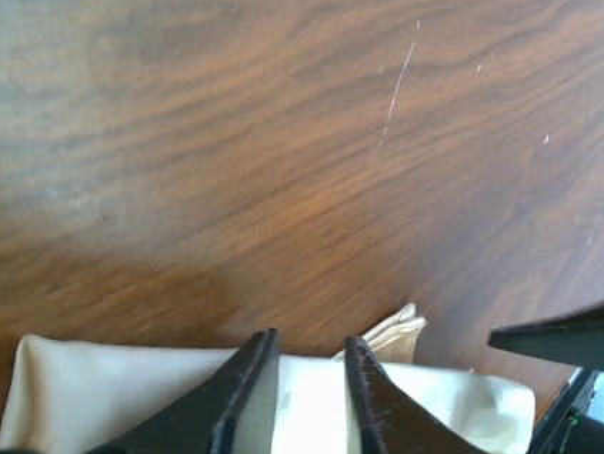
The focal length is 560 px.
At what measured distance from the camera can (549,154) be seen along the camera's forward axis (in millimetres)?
323

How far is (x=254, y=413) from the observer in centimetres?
11.2

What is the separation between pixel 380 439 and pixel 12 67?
90 millimetres

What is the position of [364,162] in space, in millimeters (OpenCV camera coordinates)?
(21, -22, 188)

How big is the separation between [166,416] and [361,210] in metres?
0.12

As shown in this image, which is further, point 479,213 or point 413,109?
point 479,213

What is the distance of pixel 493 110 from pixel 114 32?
0.18 meters

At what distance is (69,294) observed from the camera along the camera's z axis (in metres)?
0.12

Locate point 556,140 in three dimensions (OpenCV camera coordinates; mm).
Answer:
(152, -52, 324)

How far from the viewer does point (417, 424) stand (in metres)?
0.08

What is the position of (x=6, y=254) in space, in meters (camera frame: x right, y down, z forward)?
(-0.057, 0.005, 0.110)

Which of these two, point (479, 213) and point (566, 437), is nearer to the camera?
point (479, 213)

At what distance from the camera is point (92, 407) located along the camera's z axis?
0.13 meters

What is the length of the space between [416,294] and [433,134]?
0.07 meters

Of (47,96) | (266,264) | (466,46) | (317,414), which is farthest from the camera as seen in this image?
(466,46)

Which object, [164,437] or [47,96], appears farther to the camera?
[47,96]

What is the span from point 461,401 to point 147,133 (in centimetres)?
18.6

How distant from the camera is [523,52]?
25.9 centimetres

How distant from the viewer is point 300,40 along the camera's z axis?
153 mm

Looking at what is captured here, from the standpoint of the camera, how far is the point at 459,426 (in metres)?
0.24

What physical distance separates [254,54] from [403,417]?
0.316ft

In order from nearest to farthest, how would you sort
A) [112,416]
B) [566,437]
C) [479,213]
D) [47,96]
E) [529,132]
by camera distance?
[47,96], [112,416], [479,213], [529,132], [566,437]

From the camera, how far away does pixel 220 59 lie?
136 mm
